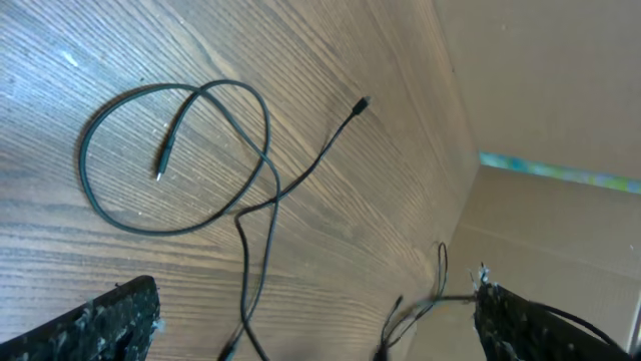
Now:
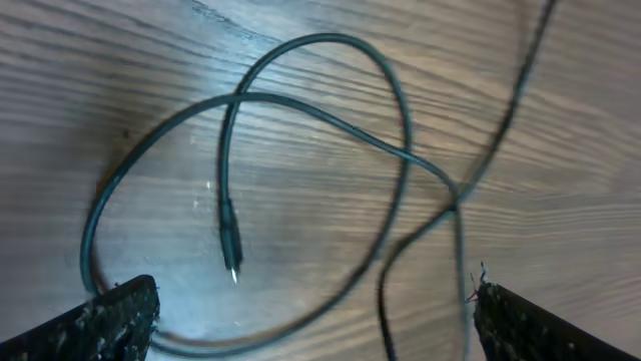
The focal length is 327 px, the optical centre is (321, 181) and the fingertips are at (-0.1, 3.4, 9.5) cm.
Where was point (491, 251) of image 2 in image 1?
[286, 241]
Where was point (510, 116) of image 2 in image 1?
[313, 167]
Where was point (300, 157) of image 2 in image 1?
[213, 135]
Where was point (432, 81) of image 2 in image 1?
[283, 131]
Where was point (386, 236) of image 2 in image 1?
[236, 201]
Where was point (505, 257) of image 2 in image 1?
[291, 249]
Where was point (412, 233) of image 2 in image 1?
[250, 206]
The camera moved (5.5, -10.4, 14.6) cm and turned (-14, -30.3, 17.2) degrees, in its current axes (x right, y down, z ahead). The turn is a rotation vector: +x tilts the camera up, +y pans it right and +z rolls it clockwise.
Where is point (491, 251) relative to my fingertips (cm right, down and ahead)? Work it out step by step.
In image 1: (286, 241)
Lens distortion: small
Corrected for the turn = (286, 241) rotated by (14, 30.3, -17.2) degrees = (474, 142)
Parallax in y = 142 - 251 = -109 px
Pixels from centre = 142 - 181 = -39 px
Depth = (focal length * move down - pixels from centre * move ahead) / parallax = (327 * (-10.4) - (-39) * 14.6) / (-109) = (-3400.8 - (-569.4)) / (-109) = -2831.4 / (-109) = 26.0 cm
Right of the camera: about 13.7 cm
Down from the camera: about 5.6 cm
Offset = (right, down, depth) - fingertips = (13.7, 5.6, 26.0) - (-0.1, 3.4, 9.5) = (13.8, 2.2, 16.5) cm
Between the fingers? no
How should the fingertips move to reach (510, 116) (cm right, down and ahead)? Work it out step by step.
In image 1: (313, 167)
Lens distortion: small
Corrected for the turn = (313, 167) rotated by (14, 30.3, -17.2) degrees = (485, 50)
Parallax in y = 50 - 116 = -66 px
Pixels from centre = 50 - 181 = -131 px
Depth = (focal length * move down - pixels from centre * move ahead) / parallax = (327 * (-10.4) - (-131) * 14.6) / (-66) = (-3400.8 - (-1912.6)) / (-66) = -1488.2 / (-66) = 22.5 cm
Right of the camera = (x - centre x) * depth / focal length = (510 - 321) * 22.5 / 327 = 13.0 cm
Down from the camera = (y - centre y) * depth / focal length = (116 - 181) * 22.5 / 327 = -4.5 cm
Offset = (right, down, depth) - fingertips = (13.0, -4.5, 22.5) - (-0.1, 3.4, 9.5) = (13.1, -7.9, 13.0) cm
Between the fingers? no
